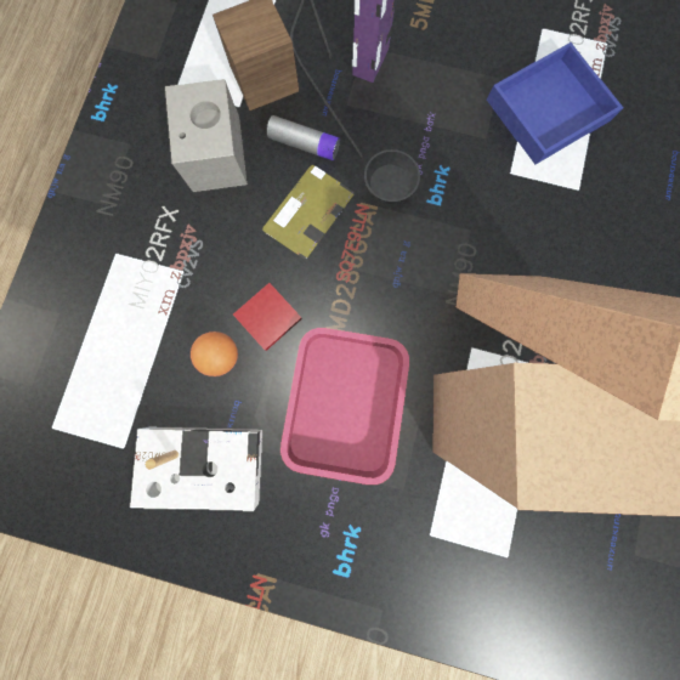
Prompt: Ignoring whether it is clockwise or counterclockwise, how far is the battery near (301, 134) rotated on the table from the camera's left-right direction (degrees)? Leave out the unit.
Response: 21

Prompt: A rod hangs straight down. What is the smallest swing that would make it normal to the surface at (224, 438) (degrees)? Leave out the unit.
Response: 0

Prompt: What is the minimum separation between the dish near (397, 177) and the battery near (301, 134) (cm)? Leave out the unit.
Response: 3.5

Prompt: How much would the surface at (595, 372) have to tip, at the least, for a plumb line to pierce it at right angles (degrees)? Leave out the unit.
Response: 90

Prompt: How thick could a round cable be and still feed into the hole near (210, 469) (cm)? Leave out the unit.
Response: 1.4

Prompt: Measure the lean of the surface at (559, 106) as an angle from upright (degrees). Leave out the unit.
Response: 90

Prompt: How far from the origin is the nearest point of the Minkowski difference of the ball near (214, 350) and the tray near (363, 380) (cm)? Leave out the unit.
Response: 5.5

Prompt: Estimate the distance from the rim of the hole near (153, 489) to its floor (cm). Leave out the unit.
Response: 1.8

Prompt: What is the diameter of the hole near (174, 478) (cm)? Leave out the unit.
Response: 0.9

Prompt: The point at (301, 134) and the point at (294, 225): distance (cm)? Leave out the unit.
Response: 8.7

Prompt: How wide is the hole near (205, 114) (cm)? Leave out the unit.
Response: 2.8

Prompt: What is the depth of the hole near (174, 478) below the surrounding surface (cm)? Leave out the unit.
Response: 0.9

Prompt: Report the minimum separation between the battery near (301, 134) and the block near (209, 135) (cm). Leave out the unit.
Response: 2.8

